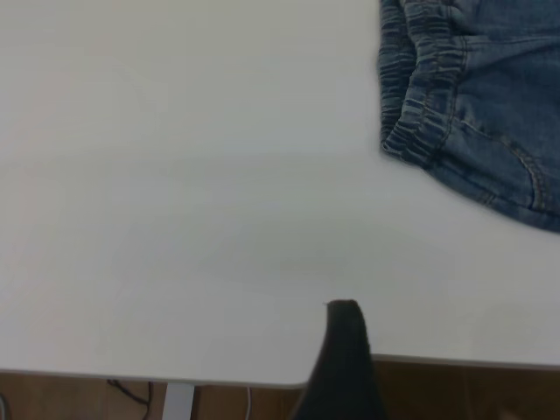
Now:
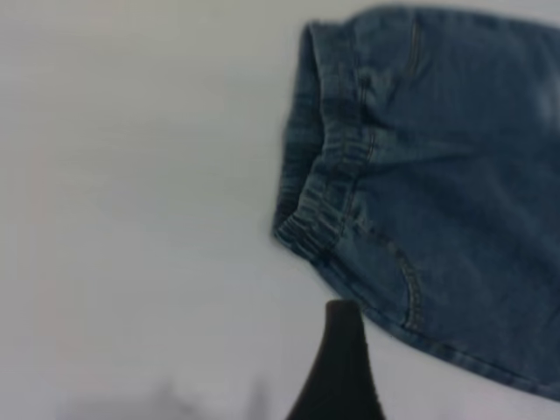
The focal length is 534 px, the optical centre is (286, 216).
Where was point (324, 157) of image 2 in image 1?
[419, 70]
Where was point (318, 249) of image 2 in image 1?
[428, 151]
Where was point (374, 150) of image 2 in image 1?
[468, 54]
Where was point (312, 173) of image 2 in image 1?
[411, 87]
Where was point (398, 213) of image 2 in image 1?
[505, 108]
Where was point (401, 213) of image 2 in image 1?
[508, 107]
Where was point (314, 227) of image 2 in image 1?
[421, 128]
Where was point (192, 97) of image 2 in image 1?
[288, 50]
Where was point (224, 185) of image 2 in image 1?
[329, 116]
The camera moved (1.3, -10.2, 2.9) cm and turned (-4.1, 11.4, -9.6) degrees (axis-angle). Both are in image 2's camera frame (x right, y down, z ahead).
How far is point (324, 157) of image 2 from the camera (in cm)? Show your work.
Match in image 1: (419, 70)
Lens distortion: small
Without the rotation = (419, 70) rotated by (4.1, -11.4, 9.6) degrees = (337, 49)
Shift in y = 49 - 157 = -108 px
Pixels from centre = 49 - 216 = -167 px
Depth = (focal length * move down - pixels from centre * move ahead) / shift = (534 * (-10.2) - (-167) * 2.9) / (-108) = (-5446.8 - (-484.3)) / (-108) = -4962.5 / (-108) = 45.9 cm
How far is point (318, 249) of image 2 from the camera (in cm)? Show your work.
Match in image 1: (428, 151)
Lens distortion: small
Without the rotation = (428, 151) rotated by (4.1, -11.4, 9.6) degrees = (332, 130)
Shift in y = 130 - 249 = -119 px
Pixels from centre = 130 - 216 = -86 px
Depth = (focal length * move down - pixels from centre * move ahead) / shift = (534 * (-10.2) - (-86) * 2.9) / (-119) = (-5446.8 - (-249.4)) / (-119) = -5197.4 / (-119) = 43.7 cm
